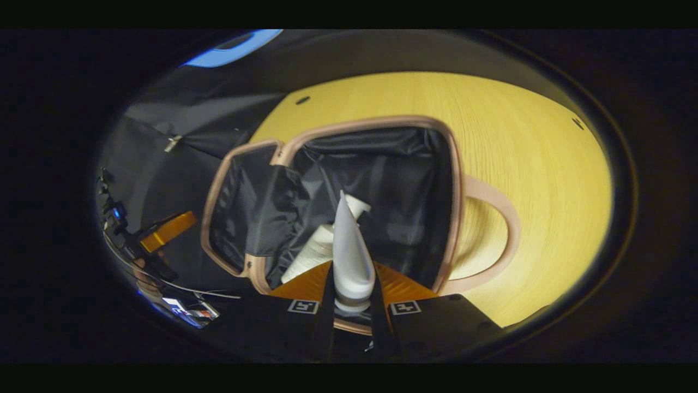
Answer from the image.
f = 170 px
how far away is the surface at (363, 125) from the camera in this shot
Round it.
0.17 metres.
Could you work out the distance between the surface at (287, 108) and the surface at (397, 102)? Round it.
0.41 metres.
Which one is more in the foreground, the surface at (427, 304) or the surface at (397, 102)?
The surface at (427, 304).
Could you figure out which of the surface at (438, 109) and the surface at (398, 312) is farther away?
The surface at (438, 109).
